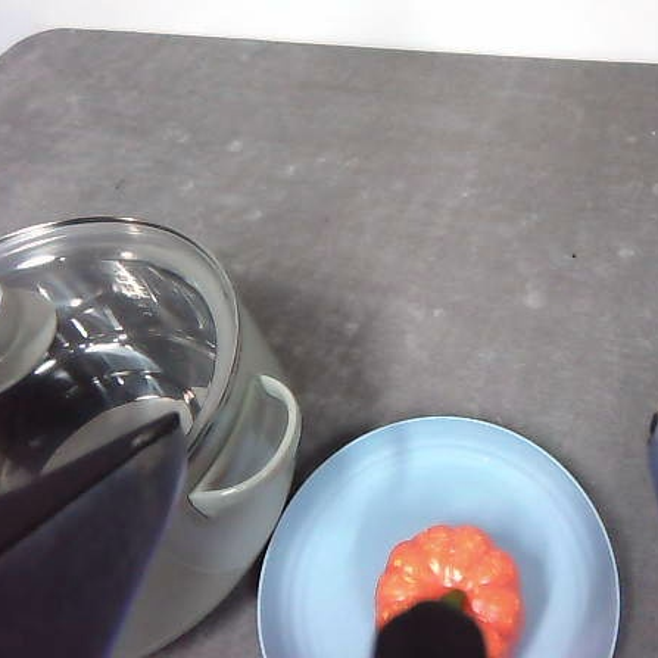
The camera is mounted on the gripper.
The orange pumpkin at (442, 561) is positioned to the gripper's right.
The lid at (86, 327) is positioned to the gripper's left.
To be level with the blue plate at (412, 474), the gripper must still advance 24.7 centimeters.
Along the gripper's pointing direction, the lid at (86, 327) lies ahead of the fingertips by 28.9 centimeters.
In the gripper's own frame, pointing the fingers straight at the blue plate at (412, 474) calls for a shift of 0.4 centimeters to the left and 18.9 centimeters down.
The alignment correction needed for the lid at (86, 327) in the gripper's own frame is 21.9 centimeters to the left and 10.2 centimeters down.
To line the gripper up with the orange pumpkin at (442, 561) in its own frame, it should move 1.2 centimeters to the right and 17.6 centimeters down.
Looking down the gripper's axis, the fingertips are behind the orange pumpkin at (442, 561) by 15.6 centimeters.
